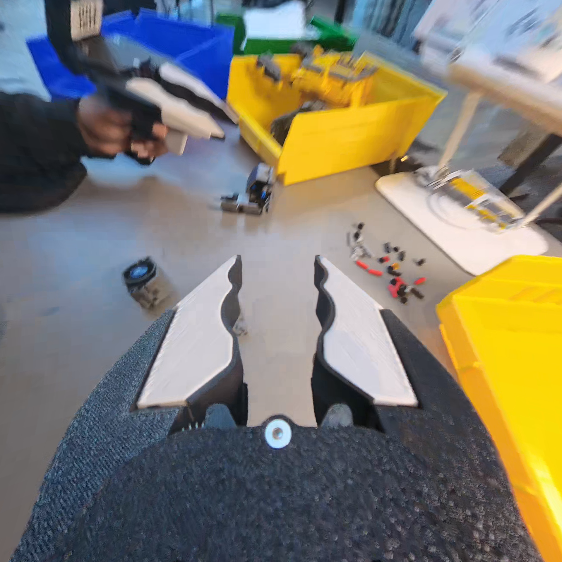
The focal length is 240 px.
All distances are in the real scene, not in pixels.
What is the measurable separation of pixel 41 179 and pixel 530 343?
24.17 inches

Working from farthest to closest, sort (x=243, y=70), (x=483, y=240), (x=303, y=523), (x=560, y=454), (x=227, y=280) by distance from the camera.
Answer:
(x=243, y=70)
(x=483, y=240)
(x=560, y=454)
(x=227, y=280)
(x=303, y=523)

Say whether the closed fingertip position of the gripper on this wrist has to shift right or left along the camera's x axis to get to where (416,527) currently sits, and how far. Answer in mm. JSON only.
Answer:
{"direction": "right", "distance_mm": 23}

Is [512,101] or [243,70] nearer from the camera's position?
[512,101]

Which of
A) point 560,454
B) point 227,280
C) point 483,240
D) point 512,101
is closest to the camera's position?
point 227,280

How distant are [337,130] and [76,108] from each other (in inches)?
12.76

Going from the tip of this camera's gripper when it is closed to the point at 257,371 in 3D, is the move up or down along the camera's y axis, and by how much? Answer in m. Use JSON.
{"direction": "down", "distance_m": 0.097}

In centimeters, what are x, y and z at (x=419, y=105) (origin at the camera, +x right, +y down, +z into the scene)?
(21.2, -26.9, 36.1)

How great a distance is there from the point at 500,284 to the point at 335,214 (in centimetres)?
20.9

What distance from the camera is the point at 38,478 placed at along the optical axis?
0.16 m

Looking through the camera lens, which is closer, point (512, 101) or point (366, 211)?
point (512, 101)

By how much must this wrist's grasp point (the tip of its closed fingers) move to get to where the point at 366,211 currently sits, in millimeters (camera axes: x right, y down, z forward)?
(130, -92, 207)

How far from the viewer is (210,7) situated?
5.721ft

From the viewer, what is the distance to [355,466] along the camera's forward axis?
4.7 centimetres

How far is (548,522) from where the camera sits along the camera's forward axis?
13.5 cm

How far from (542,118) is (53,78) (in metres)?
0.67

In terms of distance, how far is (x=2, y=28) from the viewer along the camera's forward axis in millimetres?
2623

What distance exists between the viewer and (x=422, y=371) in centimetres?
6.9

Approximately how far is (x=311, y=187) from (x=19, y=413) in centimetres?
40.7

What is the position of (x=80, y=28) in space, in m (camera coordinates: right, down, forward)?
(-0.193, -0.244, 0.228)

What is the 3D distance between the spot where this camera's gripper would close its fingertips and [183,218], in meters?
0.22

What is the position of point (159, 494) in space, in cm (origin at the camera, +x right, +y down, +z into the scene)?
(-2.2, 3.9, 4.3)

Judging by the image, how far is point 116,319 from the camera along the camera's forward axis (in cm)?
23.0

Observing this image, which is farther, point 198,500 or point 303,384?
point 303,384

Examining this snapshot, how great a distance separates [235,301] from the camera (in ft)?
0.34

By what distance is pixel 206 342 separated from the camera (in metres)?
0.08

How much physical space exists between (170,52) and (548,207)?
2.39 m
